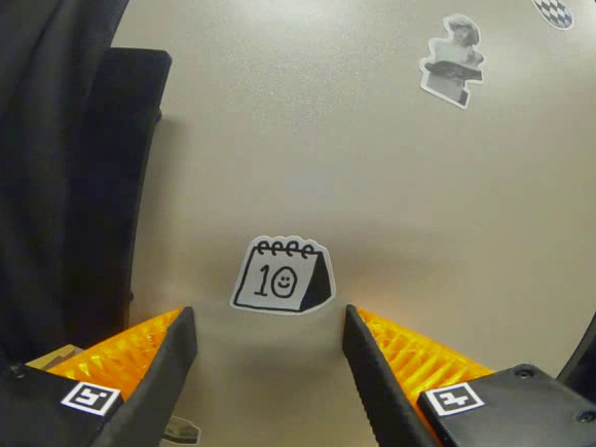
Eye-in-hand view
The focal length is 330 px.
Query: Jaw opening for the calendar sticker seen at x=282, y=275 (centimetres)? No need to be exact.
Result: 4 centimetres wide.
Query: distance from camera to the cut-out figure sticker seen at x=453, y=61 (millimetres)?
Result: 152 millimetres, roughly.
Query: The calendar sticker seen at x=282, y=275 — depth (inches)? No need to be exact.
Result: About 6 inches from the camera.
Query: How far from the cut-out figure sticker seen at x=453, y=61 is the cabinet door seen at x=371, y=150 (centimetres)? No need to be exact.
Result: Roughly 8 centimetres in a straight line.
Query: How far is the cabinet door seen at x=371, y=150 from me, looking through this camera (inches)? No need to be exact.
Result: Somewhere near 6 inches.
